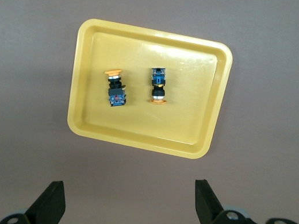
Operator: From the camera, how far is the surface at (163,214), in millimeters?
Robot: 584 mm.
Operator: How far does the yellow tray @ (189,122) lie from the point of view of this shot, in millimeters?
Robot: Its depth is about 527 mm.
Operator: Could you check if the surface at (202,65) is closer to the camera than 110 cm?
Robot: yes
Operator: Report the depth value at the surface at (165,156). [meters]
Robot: Close to 0.548 m.
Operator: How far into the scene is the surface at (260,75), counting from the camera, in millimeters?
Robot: Estimated at 490 mm.
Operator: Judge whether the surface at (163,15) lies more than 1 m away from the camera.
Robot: no
